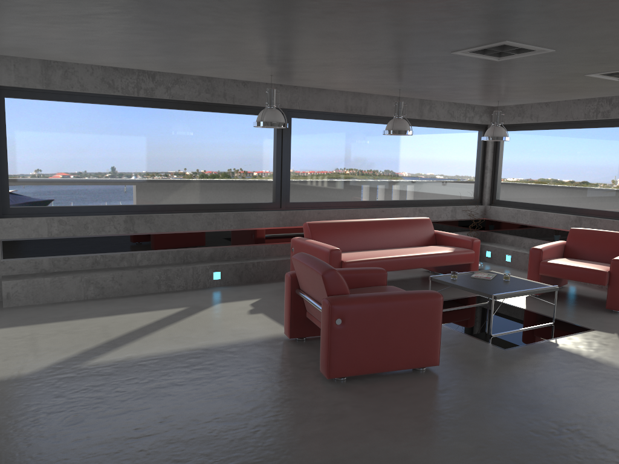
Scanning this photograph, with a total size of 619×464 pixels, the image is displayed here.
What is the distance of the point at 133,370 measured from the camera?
4.36 meters

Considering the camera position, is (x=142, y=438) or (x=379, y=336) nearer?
(x=142, y=438)

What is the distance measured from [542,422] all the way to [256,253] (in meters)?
4.87

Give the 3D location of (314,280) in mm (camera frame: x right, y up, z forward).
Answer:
(38, -410, 4516)

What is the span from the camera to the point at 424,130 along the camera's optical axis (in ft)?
30.4

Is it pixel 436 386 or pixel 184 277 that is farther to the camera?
pixel 184 277

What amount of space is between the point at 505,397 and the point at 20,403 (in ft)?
11.5

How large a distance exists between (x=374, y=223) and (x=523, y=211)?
3.15 meters

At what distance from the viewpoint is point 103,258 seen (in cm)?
676

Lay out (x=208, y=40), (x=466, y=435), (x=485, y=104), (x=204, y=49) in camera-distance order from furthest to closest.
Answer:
(x=485, y=104), (x=204, y=49), (x=208, y=40), (x=466, y=435)

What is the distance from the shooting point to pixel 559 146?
8.88 meters

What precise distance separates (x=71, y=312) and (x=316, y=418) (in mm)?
3505

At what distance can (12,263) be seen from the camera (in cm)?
626

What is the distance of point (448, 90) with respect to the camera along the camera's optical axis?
6.70m

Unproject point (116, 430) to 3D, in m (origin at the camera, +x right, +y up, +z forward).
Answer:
(-1.22, -1.26, 3.40)

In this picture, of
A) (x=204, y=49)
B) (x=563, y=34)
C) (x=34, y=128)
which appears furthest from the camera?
(x=34, y=128)

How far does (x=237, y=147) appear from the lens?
7610 mm

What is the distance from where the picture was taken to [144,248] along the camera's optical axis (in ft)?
23.0

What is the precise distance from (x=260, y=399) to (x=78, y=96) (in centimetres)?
454

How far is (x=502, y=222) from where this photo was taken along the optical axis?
31.9 ft

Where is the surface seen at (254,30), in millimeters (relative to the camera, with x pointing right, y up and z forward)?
(-395, 1438, 3824)

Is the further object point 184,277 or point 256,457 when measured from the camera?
point 184,277

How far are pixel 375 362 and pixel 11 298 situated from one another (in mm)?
4248
